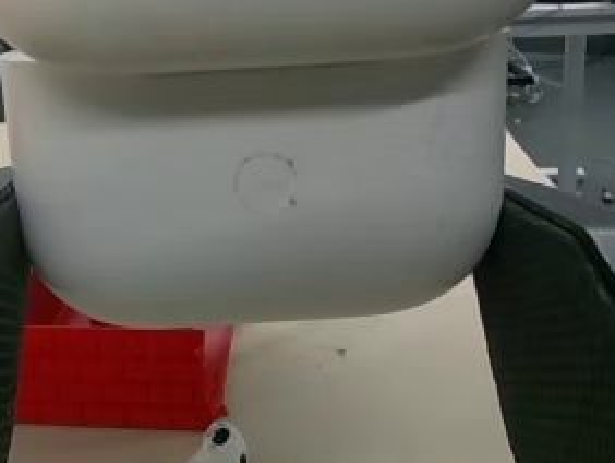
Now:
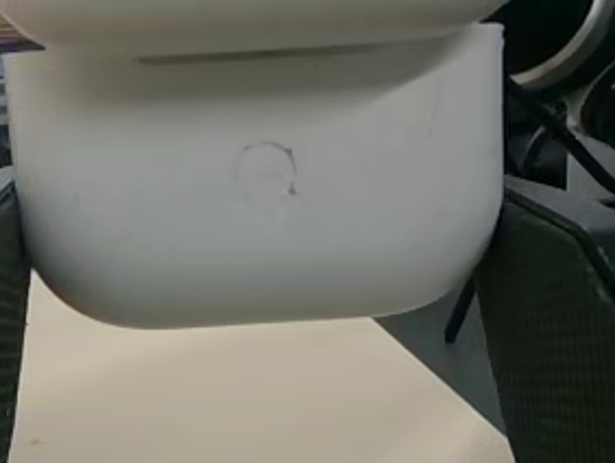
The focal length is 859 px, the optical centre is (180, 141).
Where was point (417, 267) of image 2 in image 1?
moved
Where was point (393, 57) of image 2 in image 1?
moved
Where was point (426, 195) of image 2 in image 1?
moved
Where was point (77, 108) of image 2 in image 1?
moved
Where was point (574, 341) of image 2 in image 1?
on the gripper
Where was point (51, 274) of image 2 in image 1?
on the gripper
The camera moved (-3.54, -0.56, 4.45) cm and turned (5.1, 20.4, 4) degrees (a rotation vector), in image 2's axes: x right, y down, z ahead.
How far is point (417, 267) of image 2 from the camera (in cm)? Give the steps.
Same point in image 1: it moved, so can't triangulate
Depth by eye ≈ 8.4 cm
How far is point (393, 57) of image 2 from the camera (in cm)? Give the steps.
Same point in image 1: it moved, so can't triangulate
Depth by eye ≈ 8.2 cm
